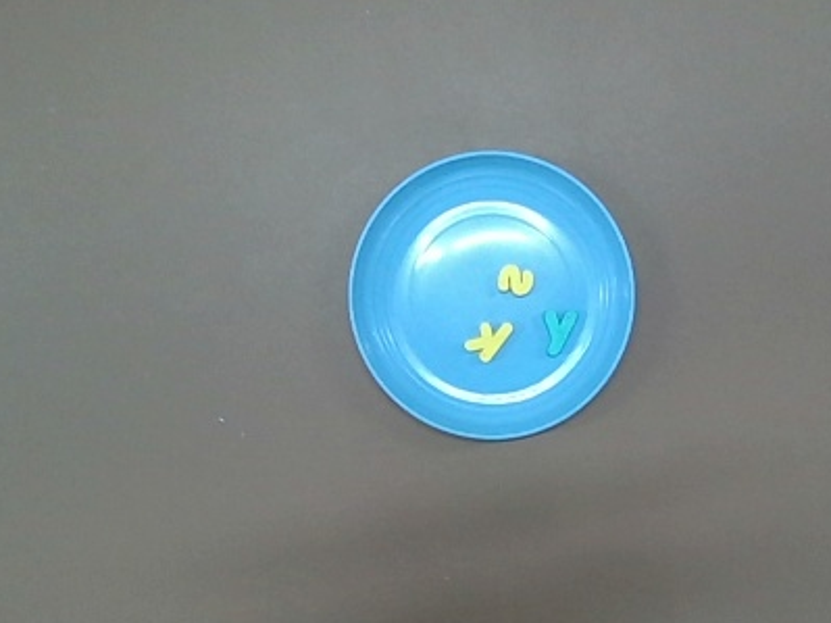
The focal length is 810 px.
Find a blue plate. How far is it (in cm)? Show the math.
Position in the image: (409, 359)
Edge pixels: (492, 151), (492, 440)
Apparent size = 440 - 151 = 289 px
Real size ~ 20.0 cm
Distance from the camera = focal length * real size / apparent size = 810 * 20.0 / 289 = 56.1 cm
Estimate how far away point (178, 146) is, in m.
0.56
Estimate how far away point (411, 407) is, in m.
0.57
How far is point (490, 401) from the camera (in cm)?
58.3
